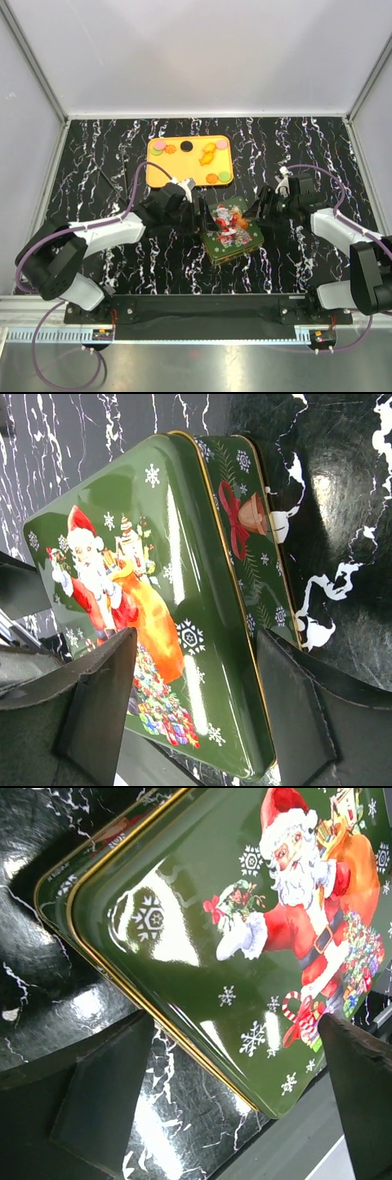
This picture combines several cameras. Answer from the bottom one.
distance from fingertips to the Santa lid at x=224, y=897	56mm
